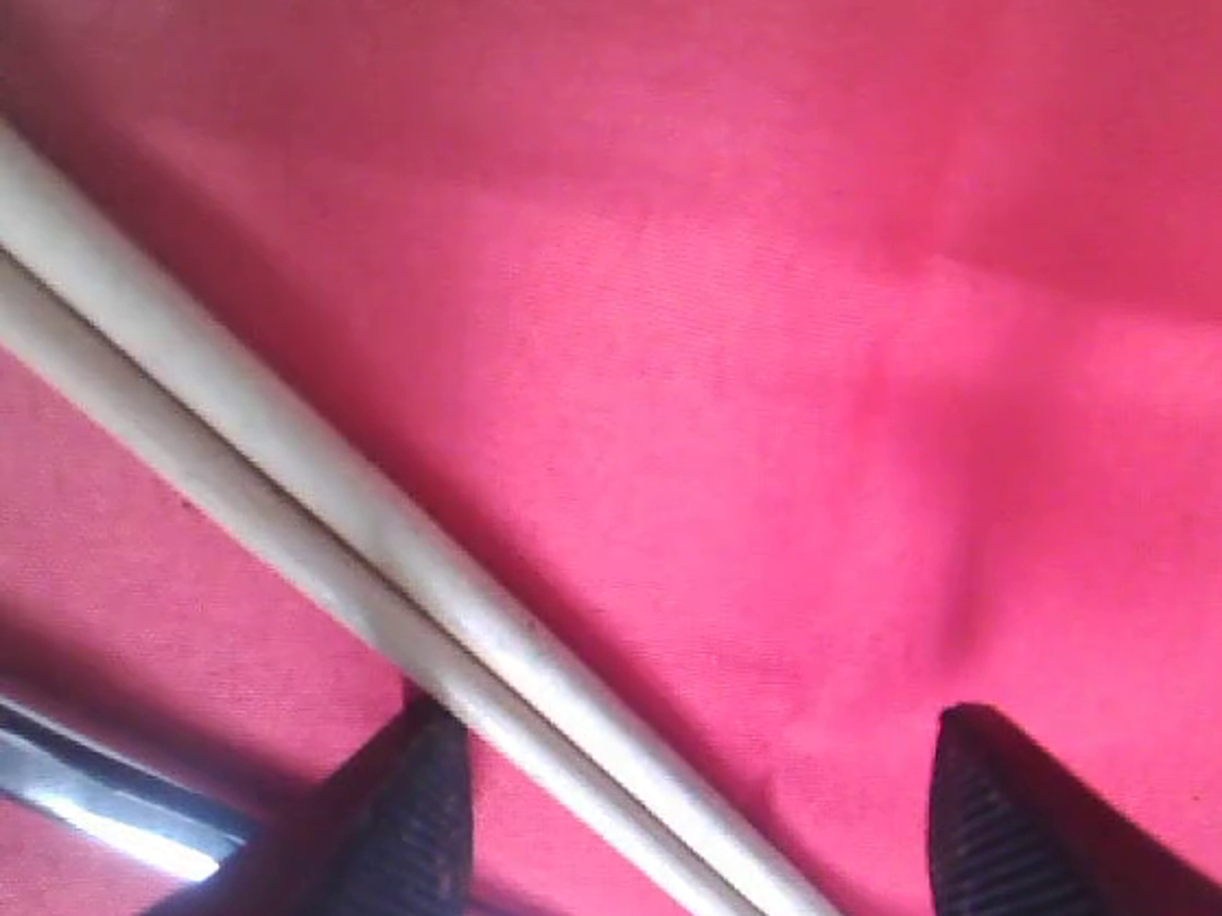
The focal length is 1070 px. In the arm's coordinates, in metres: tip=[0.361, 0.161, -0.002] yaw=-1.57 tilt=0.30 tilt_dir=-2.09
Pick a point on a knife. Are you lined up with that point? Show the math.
Knife: pixel (99, 818)
Going straight down, the gripper lands at: (689, 735)
Gap right in the image ≈ -0.061 m
Gap up in the image ≈ 0.005 m, ignoring height (the point only appears below the landing spot because of the viewpoint)
Image right, in the arm's axes = (cos(yaw), sin(yaw)) = (cos(-1.57), sin(-1.57)) = (0.001, -1.000)
Image up, in the arm's axes = (-sin(yaw), cos(yaw)) = (1.000, 0.001)
Move = gap right × image right + gap up × image up = -0.061 × (0.001, -1.000) + 0.005 × (1.000, 0.001) = (0.005, 0.061) m
Goal = tip + move = (0.361, 0.161) + (0.005, 0.061) = (0.366, 0.222) m
Length of the move = √(0.005² + 0.061²) = 0.061 m
Lined up (within 0.02 m)? 0.061 ≥ 0.02, so no
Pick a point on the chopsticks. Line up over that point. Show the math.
Chopsticks: pixel (331, 525)
Going straight down, the gripper lands at: (689, 735)
Gap right in the image ≈ -0.036 m
Gap up in the image ≈ 0.034 m
Image right, in the arm's axes = (cos(yaw), sin(yaw)) = (cos(-1.57), sin(-1.57)) = (0.001, -1.000)
Image up, in the arm's axes = (-sin(yaw), cos(yaw)) = (1.000, 0.001)
Move = gap right × image right + gap up × image up = -0.036 × (0.001, -1.000) + 0.034 × (1.000, 0.001) = (0.034, 0.036) m
Goal = tip + move = (0.361, 0.161) + (0.034, 0.036) = (0.395, 0.197) m
Length of the move = √(0.034² + 0.036²) = 0.050 m
Already lined up (within 0.02 m)? 0.050 ≥ 0.02, so no
